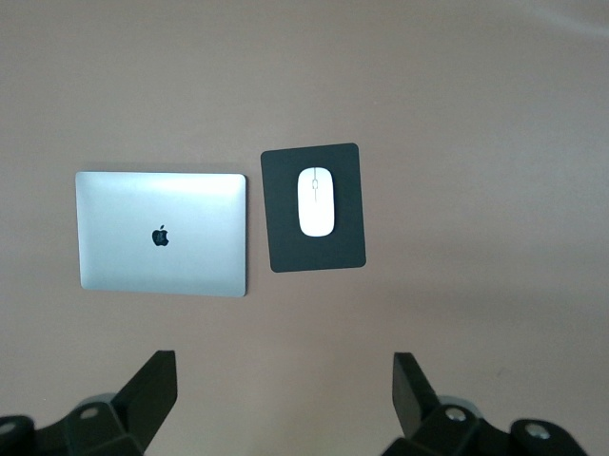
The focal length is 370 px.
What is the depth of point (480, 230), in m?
0.61
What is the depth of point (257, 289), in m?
0.65
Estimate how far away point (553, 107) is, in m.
0.58
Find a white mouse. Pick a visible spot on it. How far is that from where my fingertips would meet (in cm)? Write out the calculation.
Where the fingertips would meet: pixel (284, 371), depth ≈ 16.4 cm
White mouse: pixel (316, 187), depth ≈ 60.9 cm
Ahead = object depth − fingertip depth = 60.9 − 16.4 = 44.5 cm
Right of the fingertips ≈ 2.5 cm
Down from the fingertips ≈ -13.6 cm
Straight-line distance = √(ahead² + right² + down²) = √(44.5² + 2.5² + (-13.6)²) = 46.6 cm
